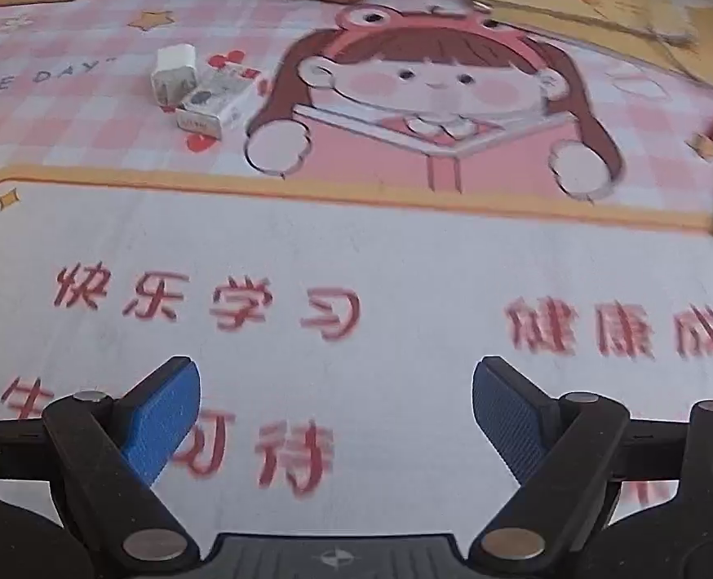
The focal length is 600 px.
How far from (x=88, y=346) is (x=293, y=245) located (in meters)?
0.100

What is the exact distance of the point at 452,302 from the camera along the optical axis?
249mm

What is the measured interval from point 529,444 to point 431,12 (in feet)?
1.291

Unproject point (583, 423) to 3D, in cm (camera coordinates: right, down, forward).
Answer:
(3.4, 2.1, 8.7)

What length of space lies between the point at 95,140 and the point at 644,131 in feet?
1.061

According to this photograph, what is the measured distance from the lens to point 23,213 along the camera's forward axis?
0.282 meters

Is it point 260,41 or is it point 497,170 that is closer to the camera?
point 497,170

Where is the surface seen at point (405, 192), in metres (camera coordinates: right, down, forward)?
(0.024, -0.047, 0.292)

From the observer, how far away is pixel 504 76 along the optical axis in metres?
0.361

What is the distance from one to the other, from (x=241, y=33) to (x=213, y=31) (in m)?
0.023

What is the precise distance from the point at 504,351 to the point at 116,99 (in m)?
0.275

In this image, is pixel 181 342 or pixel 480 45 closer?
pixel 181 342

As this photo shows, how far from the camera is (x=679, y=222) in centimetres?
27.8

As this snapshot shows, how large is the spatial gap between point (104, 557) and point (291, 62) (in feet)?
1.174

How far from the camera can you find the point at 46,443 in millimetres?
81

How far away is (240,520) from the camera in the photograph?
0.629 feet

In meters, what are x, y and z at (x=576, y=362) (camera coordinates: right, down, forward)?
(0.087, 0.030, 0.230)

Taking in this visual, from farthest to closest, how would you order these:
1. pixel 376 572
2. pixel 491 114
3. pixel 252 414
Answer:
1. pixel 491 114
2. pixel 252 414
3. pixel 376 572

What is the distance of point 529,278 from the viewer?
0.257 meters

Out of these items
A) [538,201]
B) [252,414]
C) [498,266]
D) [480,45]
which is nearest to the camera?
[252,414]

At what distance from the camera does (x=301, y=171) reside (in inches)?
11.83

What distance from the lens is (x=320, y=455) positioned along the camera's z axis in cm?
20.7

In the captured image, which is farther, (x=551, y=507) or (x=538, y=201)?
(x=538, y=201)
